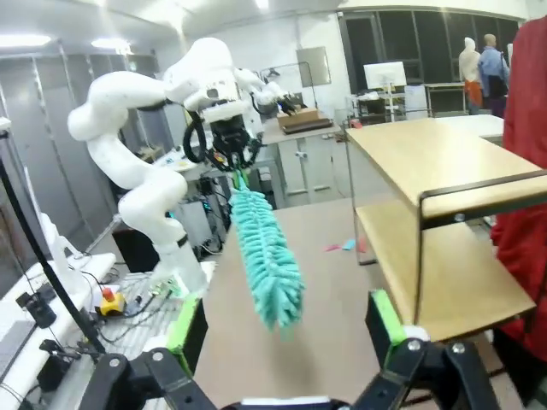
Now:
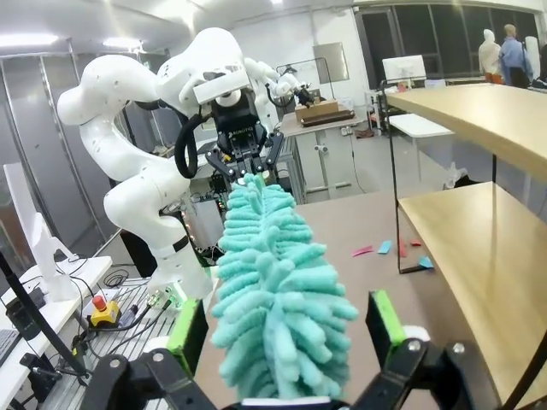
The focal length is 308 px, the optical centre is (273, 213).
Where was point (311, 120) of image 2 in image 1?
[293, 127]
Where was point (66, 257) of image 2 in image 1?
[72, 254]
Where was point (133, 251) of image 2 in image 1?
[126, 250]
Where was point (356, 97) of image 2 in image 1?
[337, 101]
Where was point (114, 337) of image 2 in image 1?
[122, 324]
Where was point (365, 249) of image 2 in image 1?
[334, 246]
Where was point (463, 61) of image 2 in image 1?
[444, 66]
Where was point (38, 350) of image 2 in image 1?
[56, 336]
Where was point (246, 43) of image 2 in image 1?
[232, 47]
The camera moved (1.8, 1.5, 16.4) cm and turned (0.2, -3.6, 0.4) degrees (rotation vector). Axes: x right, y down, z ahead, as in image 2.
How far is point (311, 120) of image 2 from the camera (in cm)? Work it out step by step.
Match in image 1: (293, 127)
Lens distortion: small
With the camera's turn undone = (293, 127) rotated by (-0.2, 3.6, -0.4) degrees = (312, 127)
Parallax in y = 127 − 120 = 7 px, too small to triangulate
Estimated depth ≈ 210.6 cm
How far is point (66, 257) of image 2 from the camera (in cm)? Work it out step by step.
Match in image 1: (72, 254)
Lens distortion: too large to triangulate
Estimated depth ≈ 99.2 cm
